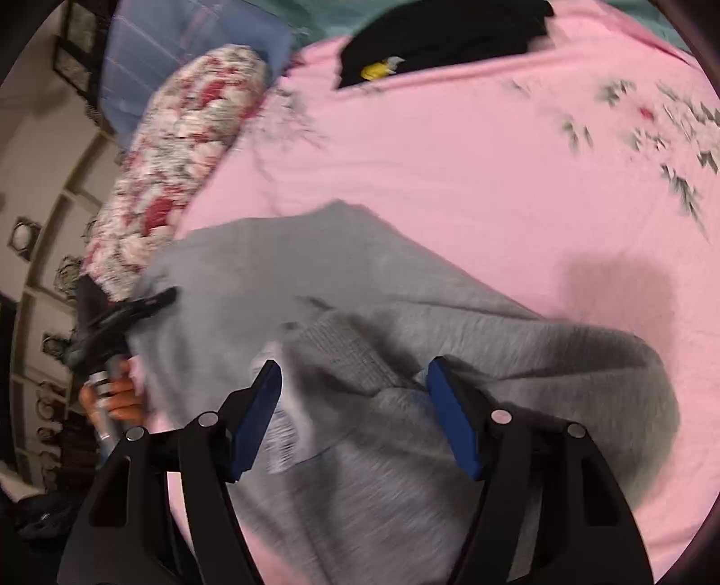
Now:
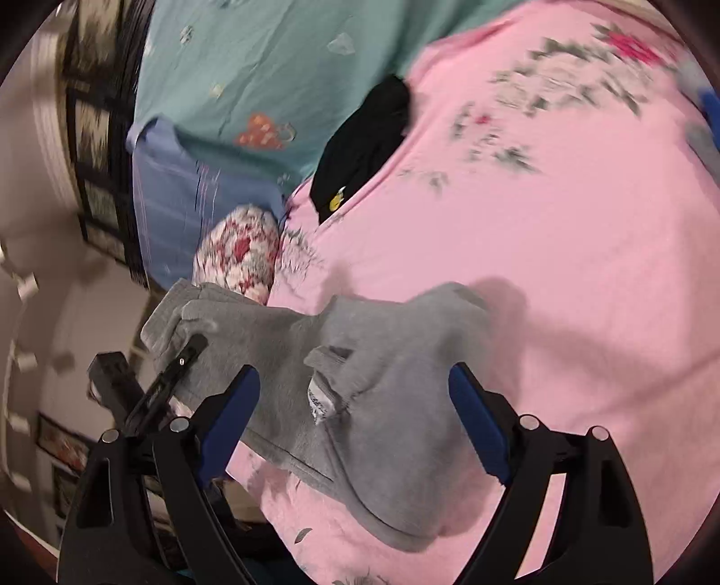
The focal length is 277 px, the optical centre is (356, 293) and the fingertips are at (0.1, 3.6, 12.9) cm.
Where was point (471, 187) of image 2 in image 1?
[626, 177]
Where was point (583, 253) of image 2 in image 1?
out of view
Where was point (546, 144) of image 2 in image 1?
[712, 209]
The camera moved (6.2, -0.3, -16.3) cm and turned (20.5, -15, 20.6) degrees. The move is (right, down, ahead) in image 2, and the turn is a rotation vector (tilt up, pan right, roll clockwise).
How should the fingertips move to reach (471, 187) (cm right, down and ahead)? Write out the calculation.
Same point in image 1: (626, 177)
Lens distortion: too large to triangulate
Depth by eye ≈ 25.4 cm
Right of the camera ≈ 11.9 cm
Down from the camera ≈ -11.0 cm
Offset = (right, down, depth) - fingertips = (11.9, -11.0, 25.4) - (0.1, 3.6, 12.9) = (11.8, -14.6, 12.5) cm
Would closing now pinch that exact spot? no
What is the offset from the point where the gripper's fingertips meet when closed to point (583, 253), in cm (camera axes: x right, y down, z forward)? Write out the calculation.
Same point in image 1: out of view, so can't triangulate
Depth by eye ≈ 13.9 cm
Right of the camera ≈ 15.4 cm
Down from the camera ≈ -2.8 cm
Offset = (right, down, depth) - fingertips = (15.4, -2.8, 13.9) - (0.1, 3.6, 12.9) = (15.3, -6.4, 1.0) cm
Would closing now pinch that exact spot? no
